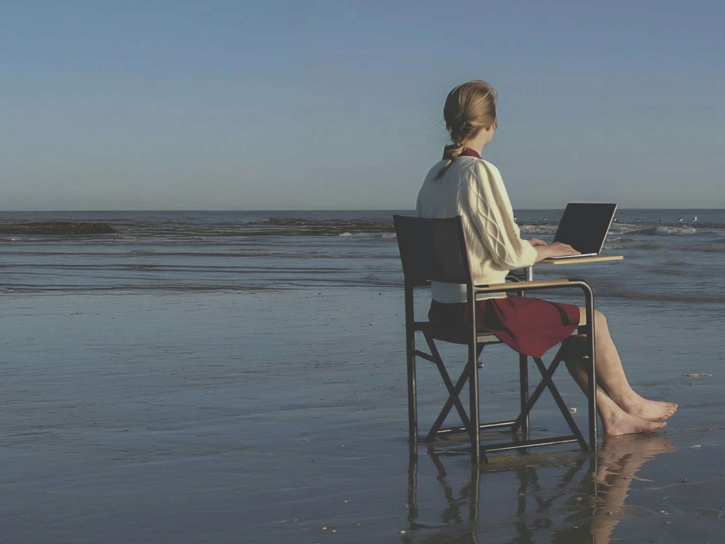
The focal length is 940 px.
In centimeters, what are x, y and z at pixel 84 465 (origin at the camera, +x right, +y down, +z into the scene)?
(-122, 85, 404)

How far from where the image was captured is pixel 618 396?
4681 millimetres

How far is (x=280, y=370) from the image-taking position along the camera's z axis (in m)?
6.56

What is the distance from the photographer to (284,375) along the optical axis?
6335mm

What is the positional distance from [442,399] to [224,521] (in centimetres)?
249

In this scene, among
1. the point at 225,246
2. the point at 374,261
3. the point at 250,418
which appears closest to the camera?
the point at 250,418

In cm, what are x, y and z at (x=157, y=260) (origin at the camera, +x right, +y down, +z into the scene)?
(-493, -27, 2227)

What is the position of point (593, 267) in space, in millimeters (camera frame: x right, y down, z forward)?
(4679, -92, 19543)

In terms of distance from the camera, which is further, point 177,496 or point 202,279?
point 202,279

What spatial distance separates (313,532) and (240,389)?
2.69 m

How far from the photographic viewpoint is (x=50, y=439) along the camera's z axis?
4493mm

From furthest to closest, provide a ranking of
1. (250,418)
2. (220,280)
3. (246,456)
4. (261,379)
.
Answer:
1. (220,280)
2. (261,379)
3. (250,418)
4. (246,456)

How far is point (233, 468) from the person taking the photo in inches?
158

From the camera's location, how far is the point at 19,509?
3401 millimetres

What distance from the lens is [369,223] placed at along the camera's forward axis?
2652 inches

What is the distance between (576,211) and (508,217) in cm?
63

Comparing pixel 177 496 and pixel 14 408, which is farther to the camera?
pixel 14 408

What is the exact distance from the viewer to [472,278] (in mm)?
3945

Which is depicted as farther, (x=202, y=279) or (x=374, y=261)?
(x=374, y=261)

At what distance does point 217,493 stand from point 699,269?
53.4ft

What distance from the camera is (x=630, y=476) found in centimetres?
396

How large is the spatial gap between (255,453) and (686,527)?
1877 millimetres

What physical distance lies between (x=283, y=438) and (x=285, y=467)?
1.77 feet
